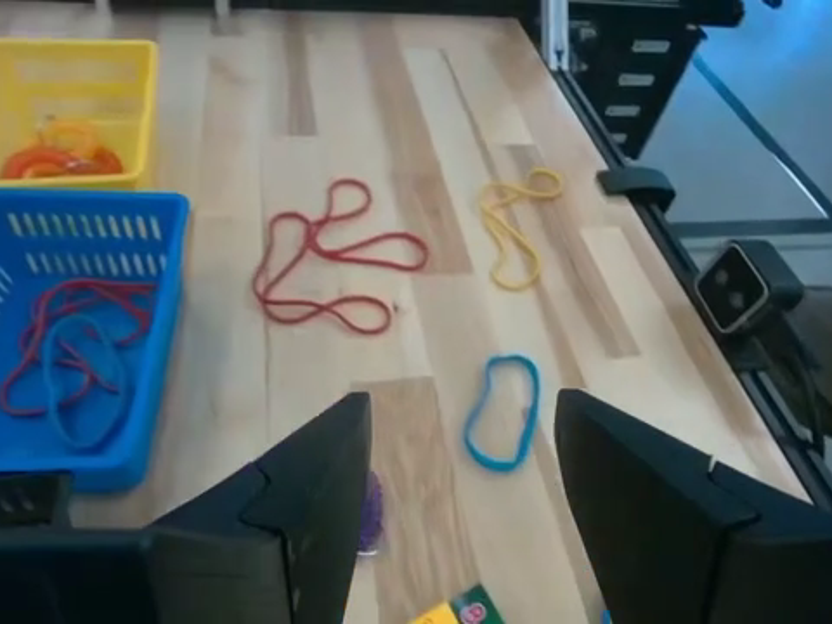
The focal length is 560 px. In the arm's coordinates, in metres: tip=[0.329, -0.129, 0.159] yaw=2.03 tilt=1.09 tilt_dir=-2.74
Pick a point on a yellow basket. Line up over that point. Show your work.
Yellow basket: pixel (28, 78)
Going straight down, the gripper lands: below the picture
Error right in the picture ≈ -0.269 m
Error up in the picture ≈ 0.318 m
Picture right, in the arm's axes = (cos(yaw), sin(yaw)) = (cos(2.03), sin(2.03)) = (-0.443, 0.896)
Picture up, in the arm's axes = (-sin(yaw), cos(yaw)) = (-0.896, -0.443)
Move = error right × picture right + error up × picture up = -0.269 × (-0.443, 0.896) + 0.318 × (-0.896, -0.443) = (-0.166, -0.382) m
Goal = tip + move = (0.329, -0.129) + (-0.166, -0.382) = (0.163, -0.511) m
Distance to move = √((-0.166)² + (-0.382)²) = 0.417 m
Lined up to begin with (within 0.02 m)? 0.417 ≥ 0.02, so no
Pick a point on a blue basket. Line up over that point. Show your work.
Blue basket: pixel (18, 241)
Going straight down, the gripper lands: below the picture
Error right in the picture ≈ -0.216 m
Error up in the picture ≈ 0.173 m
Picture right, in the arm's axes = (cos(yaw), sin(yaw)) = (cos(2.03), sin(2.03)) = (-0.443, 0.896)
Picture up, in the arm's axes = (-sin(yaw), cos(yaw)) = (-0.896, -0.443)
Move = error right × picture right + error up × picture up = -0.216 × (-0.443, 0.896) + 0.173 × (-0.896, -0.443) = (-0.059, -0.270) m
Goal = tip + move = (0.329, -0.129) + (-0.059, -0.270) = (0.270, -0.399) m
Distance to move = √((-0.059)² + (-0.270)²) = 0.276 m
Lined up to begin with (within 0.02 m)? 0.276 ≥ 0.02, so no
